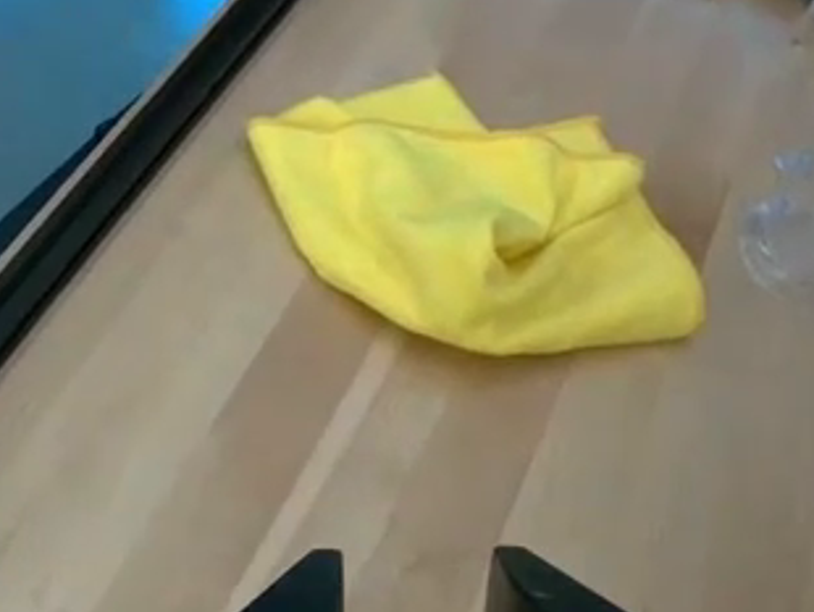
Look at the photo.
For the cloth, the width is 20.1 cm.
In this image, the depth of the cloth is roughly 39.1 cm.
